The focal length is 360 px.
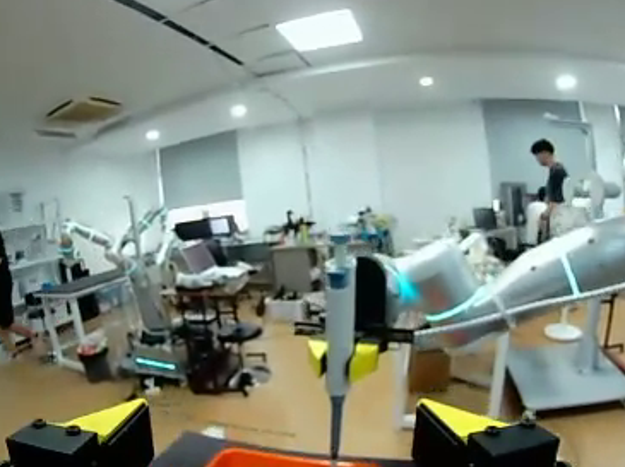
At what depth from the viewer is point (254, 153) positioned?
5.49 metres

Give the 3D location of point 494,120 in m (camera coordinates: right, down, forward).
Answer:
(2.601, -1.659, 4.581)

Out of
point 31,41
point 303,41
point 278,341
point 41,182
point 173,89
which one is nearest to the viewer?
point 31,41

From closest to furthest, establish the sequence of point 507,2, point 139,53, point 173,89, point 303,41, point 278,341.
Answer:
1. point 507,2
2. point 139,53
3. point 303,41
4. point 278,341
5. point 173,89

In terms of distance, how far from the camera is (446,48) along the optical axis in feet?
10.19

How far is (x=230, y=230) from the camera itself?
550.5cm

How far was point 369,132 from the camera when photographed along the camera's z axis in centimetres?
494.8

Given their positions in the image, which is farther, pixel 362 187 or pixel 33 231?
pixel 362 187

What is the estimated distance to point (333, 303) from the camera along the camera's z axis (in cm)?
30.2

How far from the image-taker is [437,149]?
480.3 centimetres

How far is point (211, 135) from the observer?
568.7cm

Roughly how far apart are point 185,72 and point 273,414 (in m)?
3.06

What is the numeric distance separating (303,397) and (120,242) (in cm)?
189.1

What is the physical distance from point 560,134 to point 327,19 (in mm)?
3996

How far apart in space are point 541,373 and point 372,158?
3712 mm

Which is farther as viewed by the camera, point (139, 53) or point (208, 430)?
point (139, 53)

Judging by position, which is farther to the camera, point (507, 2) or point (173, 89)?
point (173, 89)

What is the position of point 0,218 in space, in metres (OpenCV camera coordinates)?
(-3.688, -0.309, 3.174)

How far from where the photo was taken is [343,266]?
29.9cm

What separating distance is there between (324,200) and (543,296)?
15.735 ft

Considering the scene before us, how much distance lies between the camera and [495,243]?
397.3cm

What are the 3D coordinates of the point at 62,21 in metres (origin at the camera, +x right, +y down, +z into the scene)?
(-1.539, -1.442, 1.634)

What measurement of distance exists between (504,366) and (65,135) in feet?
16.07
